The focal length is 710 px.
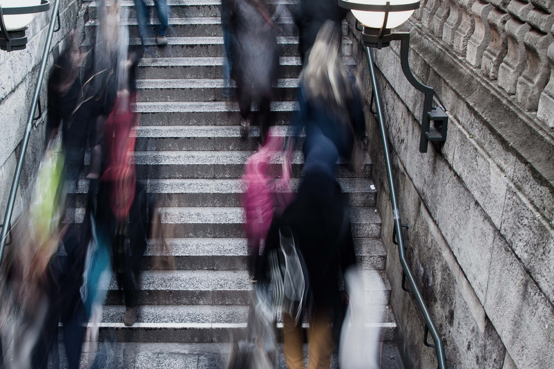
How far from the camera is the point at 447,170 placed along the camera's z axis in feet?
15.5

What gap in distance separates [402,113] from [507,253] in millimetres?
2444

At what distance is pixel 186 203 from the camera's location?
668cm

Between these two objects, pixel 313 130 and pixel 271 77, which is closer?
pixel 313 130

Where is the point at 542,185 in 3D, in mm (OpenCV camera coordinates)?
(1177, 15, 3284)

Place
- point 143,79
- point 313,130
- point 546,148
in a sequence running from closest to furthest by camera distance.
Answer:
point 546,148 → point 313,130 → point 143,79

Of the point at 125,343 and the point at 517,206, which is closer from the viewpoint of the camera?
the point at 517,206

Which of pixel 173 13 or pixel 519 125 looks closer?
pixel 519 125

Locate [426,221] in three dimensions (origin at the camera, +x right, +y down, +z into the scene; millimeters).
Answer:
(1058, 270, 5152)

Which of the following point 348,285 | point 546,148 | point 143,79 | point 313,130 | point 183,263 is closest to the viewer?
point 546,148

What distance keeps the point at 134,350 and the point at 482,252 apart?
2945 mm

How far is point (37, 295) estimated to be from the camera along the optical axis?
13.7ft

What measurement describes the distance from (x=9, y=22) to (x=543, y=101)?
9.90 ft

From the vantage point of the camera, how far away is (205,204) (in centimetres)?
671

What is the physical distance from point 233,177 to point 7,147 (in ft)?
7.10

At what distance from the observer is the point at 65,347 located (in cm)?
457

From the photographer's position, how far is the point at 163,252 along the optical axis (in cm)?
604

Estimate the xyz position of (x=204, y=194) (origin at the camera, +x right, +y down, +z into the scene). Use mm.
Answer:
(-686, 95, 6651)

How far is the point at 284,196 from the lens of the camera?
17.7 ft

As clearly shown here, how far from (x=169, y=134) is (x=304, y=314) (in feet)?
10.9

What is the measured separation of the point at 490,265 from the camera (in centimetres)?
386

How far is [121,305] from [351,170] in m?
2.54

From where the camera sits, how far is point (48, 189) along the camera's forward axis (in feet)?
16.9
